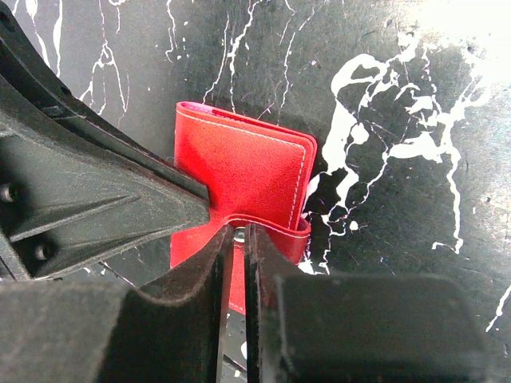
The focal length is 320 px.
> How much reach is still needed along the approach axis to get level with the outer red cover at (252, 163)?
21 mm.
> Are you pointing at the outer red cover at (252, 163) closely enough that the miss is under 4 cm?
Yes.
